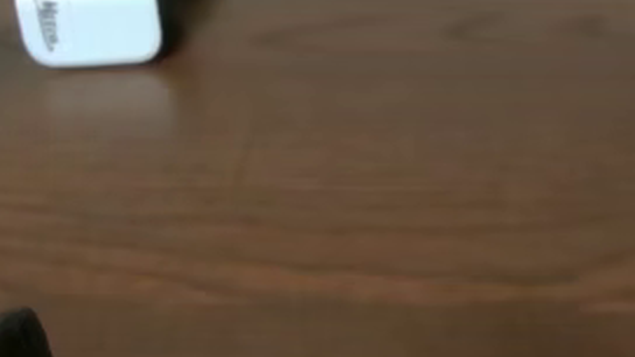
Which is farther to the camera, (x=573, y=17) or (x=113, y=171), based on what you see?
(x=573, y=17)

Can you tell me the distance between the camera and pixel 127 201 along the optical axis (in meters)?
0.398

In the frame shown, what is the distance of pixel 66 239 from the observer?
1.247 feet

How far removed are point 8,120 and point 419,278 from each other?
10.78 inches

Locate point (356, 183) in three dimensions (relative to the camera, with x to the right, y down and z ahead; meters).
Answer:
(0.021, 0.002, 0.392)

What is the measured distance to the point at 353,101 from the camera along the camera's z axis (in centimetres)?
45.4

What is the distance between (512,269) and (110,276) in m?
0.177

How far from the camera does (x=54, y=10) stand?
0.482 meters

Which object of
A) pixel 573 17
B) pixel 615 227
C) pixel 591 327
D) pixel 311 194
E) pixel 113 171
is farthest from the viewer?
pixel 573 17

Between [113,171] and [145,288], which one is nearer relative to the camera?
[145,288]

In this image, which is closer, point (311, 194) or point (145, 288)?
point (145, 288)

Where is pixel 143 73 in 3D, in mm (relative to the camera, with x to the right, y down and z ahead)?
(-110, -69, 502)

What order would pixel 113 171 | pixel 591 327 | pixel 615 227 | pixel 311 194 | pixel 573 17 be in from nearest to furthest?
pixel 591 327
pixel 615 227
pixel 311 194
pixel 113 171
pixel 573 17

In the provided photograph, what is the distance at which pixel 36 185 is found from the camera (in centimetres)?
41.7

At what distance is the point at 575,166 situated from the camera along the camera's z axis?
38.5 cm

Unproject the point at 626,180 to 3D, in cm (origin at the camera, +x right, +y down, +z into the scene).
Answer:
(15.8, 0.2, 37.2)

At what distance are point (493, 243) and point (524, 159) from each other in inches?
2.68

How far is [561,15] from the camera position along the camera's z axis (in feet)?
1.718

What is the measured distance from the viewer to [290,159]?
1.359 ft

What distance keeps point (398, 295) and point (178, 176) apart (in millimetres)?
143

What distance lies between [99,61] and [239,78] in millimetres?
92

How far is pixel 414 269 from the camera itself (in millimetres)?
339

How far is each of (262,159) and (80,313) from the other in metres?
0.122
